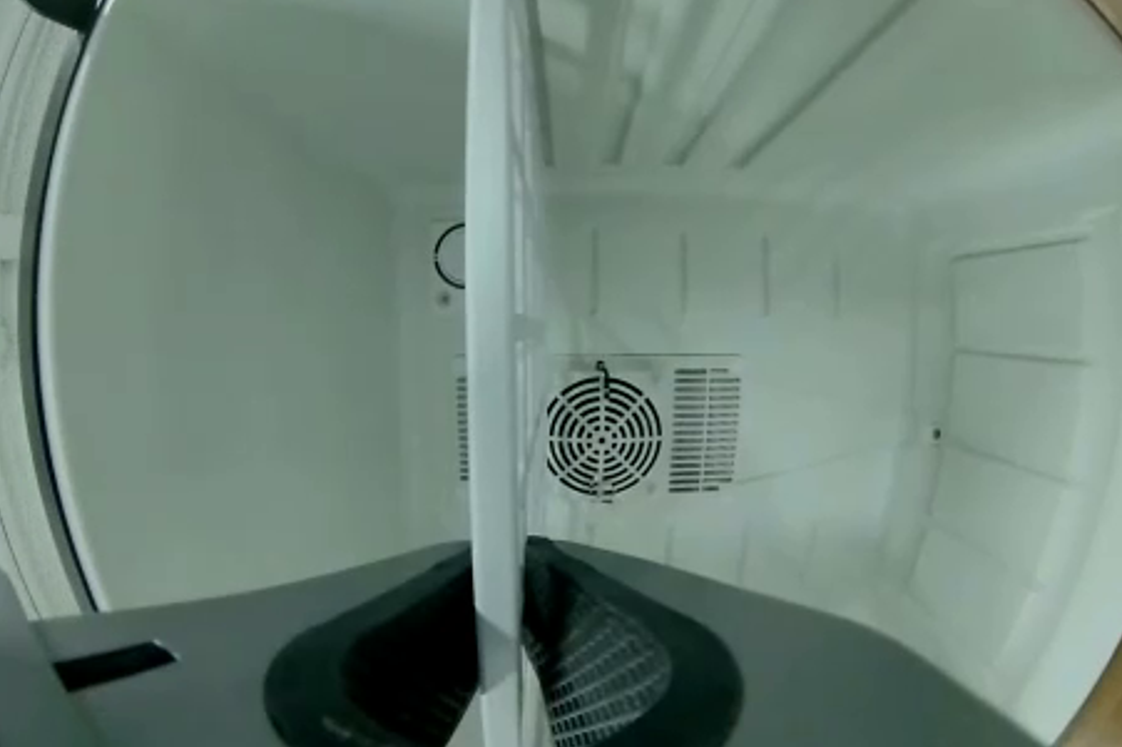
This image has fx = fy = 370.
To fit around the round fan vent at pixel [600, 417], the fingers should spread 3.2 inches.
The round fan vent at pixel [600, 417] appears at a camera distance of 9.6 inches.
